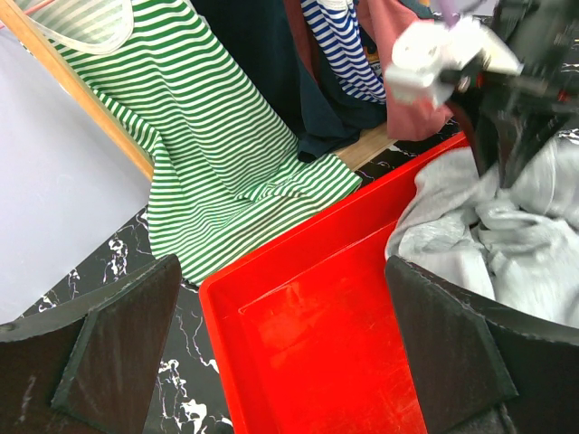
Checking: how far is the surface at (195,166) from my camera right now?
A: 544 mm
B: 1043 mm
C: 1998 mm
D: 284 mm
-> A: 544 mm
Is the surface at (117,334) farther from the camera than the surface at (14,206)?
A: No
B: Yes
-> A: No
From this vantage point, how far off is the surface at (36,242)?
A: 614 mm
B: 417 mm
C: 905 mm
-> A: 614 mm
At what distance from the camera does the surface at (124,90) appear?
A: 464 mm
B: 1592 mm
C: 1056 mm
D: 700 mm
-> A: 464 mm
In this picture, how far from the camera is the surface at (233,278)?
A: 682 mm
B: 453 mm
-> B: 453 mm
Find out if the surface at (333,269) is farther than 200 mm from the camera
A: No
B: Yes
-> B: Yes
